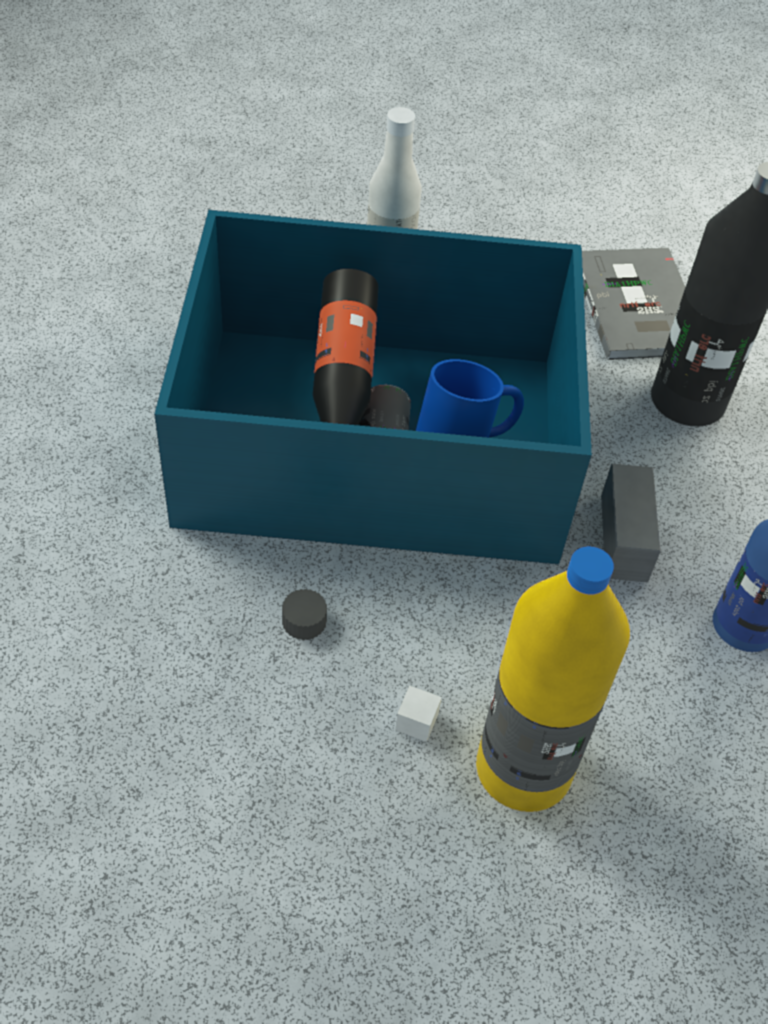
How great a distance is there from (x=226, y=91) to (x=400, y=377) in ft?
2.013

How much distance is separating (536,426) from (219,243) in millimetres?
402

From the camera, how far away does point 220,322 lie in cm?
137.2

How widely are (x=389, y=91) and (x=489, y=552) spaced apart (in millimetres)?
841

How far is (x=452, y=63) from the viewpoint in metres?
1.789

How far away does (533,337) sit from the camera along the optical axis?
53.88 inches

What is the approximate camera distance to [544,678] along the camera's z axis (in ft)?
2.886

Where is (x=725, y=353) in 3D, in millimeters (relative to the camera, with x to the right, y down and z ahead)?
(361, -168, 1261)

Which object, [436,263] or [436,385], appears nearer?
[436,385]

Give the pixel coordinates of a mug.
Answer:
(465, 411)

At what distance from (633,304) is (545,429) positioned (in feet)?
0.772

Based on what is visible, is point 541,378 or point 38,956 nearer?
point 38,956

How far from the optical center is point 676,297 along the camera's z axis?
146.4 centimetres

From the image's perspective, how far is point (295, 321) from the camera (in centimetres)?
137.6

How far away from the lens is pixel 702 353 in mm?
1268

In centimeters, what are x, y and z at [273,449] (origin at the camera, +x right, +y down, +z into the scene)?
(-10.3, -5.8, 111.1)

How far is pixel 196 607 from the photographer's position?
1160 mm

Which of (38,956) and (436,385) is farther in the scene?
(436,385)
